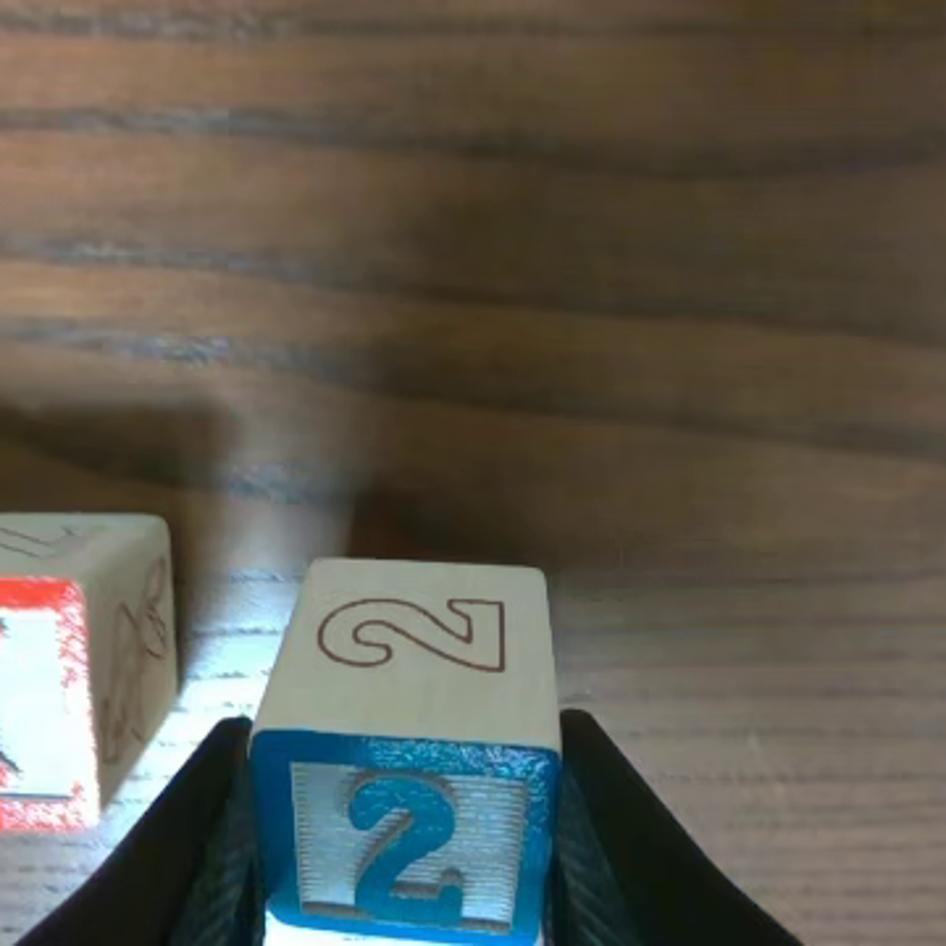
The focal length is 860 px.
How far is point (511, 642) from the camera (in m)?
0.092
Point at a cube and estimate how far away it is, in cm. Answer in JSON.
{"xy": [3, 621], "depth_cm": 9.2}
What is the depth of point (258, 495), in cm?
11.9
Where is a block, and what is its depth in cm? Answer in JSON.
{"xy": [405, 744], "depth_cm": 7.9}
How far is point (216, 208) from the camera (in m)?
0.113
